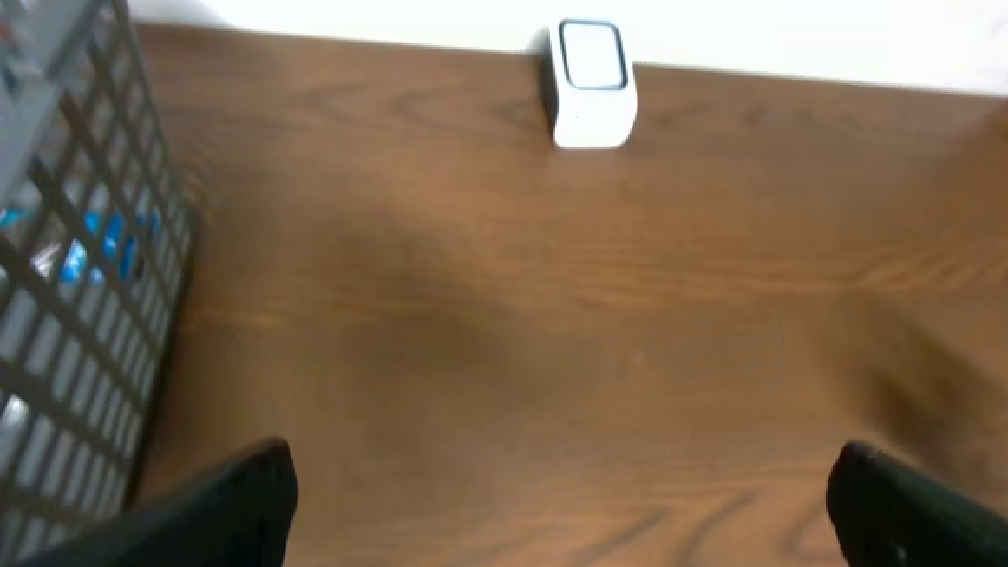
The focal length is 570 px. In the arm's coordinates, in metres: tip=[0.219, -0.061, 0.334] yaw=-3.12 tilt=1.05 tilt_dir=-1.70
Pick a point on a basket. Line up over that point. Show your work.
Basket: pixel (94, 208)
Where the gripper would land: below the picture
Offset right in the picture: about -0.198 m
Offset up in the picture: about 0.155 m
Picture right, in the arm's axes = (cos(yaw), sin(yaw)) = (cos(-3.12), sin(-3.12)) = (-1.000, -0.022)
Picture up, in the arm's axes = (-sin(yaw), cos(yaw)) = (0.022, -1.000)
Move = offset right * picture right + offset up * picture up = -0.198 * (-1.000, -0.022) + 0.155 * (0.022, -1.000) = (0.201, -0.151) m
New position = tip + move = (0.219, -0.061) + (0.201, -0.151) = (0.420, -0.212) m
Distance to move = sqrt(0.201^2 + (-0.151)^2) = 0.251 m
Already lined up (within 0.02 m)? 0.251 >= 0.02, so no
